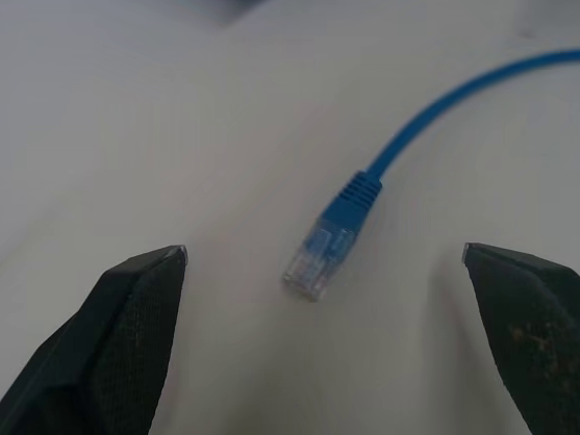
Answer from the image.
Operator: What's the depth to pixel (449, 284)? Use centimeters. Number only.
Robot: 11.1
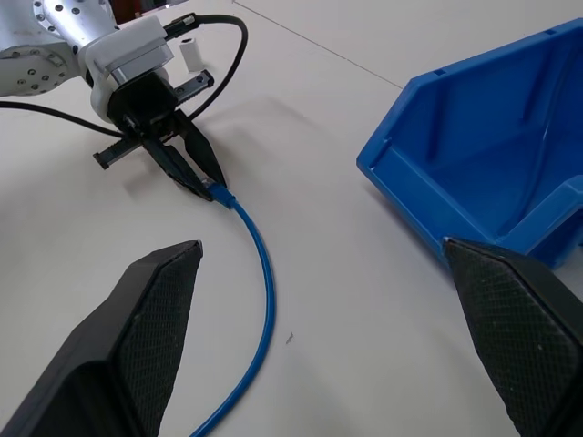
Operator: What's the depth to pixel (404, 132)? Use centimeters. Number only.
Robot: 22.2
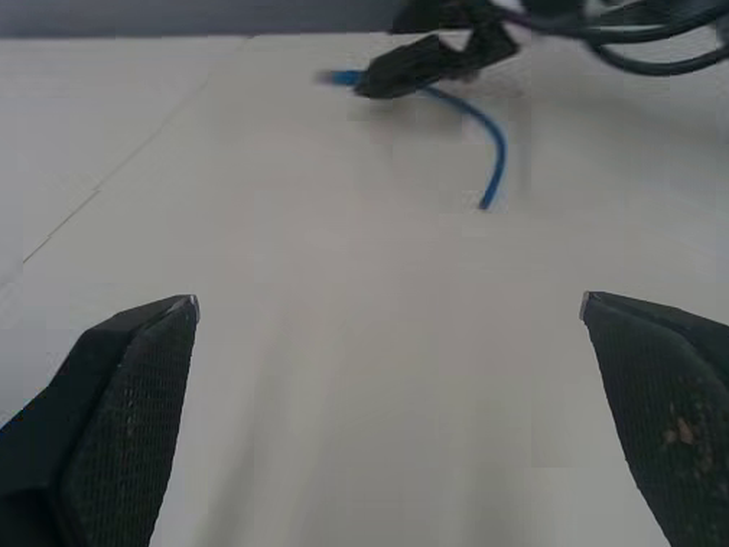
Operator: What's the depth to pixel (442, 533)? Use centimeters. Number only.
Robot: 19.5
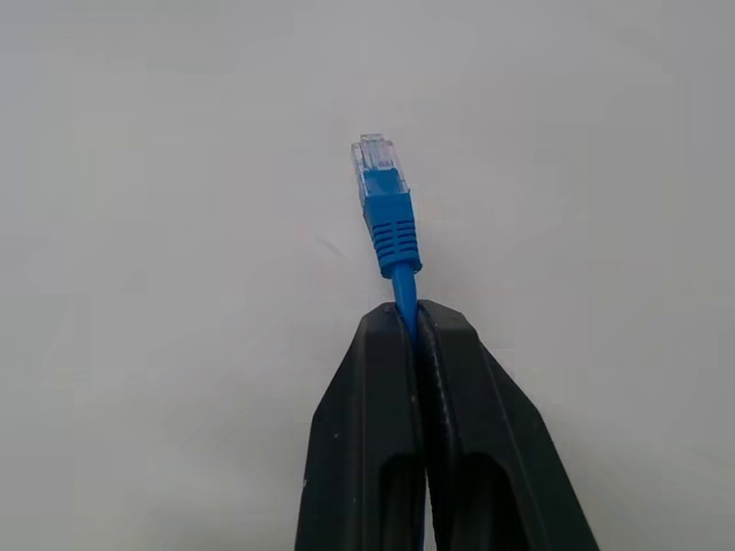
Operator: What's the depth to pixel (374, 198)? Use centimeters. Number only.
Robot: 11.0
